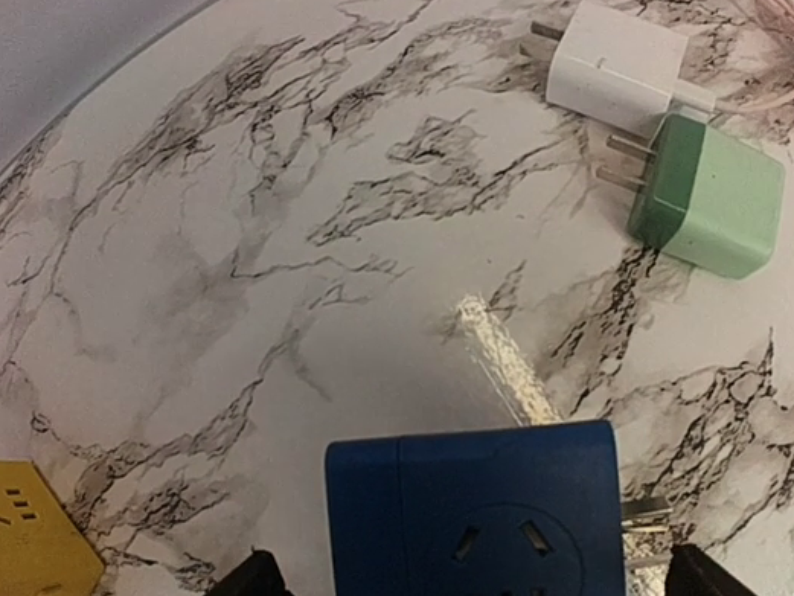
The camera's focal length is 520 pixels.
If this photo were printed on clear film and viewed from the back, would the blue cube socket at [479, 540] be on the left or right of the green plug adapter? Right.
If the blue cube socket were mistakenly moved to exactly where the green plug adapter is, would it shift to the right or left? Right.
